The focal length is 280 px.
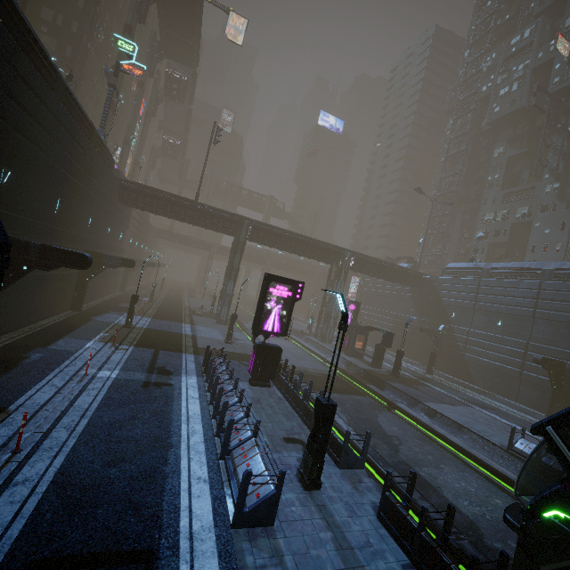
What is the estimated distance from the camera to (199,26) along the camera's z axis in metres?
40.3

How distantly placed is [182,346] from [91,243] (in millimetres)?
12261

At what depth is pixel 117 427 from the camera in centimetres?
892

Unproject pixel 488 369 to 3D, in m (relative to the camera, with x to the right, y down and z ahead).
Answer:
(21.63, 8.95, 30.30)

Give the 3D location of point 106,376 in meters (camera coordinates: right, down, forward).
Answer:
(-7.70, 3.94, 12.29)

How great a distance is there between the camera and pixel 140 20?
114ft

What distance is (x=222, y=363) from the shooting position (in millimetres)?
15422

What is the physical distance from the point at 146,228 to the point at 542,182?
6319 centimetres

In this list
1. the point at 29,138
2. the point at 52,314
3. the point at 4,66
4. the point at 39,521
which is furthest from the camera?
the point at 52,314

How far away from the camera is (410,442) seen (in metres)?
15.5

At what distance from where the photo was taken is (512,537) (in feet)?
32.1

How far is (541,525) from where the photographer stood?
5633 millimetres

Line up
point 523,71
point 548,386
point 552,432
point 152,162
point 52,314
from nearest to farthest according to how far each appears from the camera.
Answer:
point 552,432 < point 52,314 < point 548,386 < point 523,71 < point 152,162

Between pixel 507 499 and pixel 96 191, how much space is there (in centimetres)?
3047

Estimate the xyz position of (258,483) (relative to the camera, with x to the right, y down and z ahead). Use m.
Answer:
(-0.59, 4.48, 6.45)

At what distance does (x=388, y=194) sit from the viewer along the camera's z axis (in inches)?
3041

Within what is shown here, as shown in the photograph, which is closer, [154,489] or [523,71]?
[154,489]

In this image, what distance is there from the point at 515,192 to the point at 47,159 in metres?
59.7

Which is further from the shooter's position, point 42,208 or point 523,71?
point 523,71

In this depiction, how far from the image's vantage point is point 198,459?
27.3ft

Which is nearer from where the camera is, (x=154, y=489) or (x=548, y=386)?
(x=154, y=489)

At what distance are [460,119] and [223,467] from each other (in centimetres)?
7309

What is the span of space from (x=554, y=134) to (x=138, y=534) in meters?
62.9
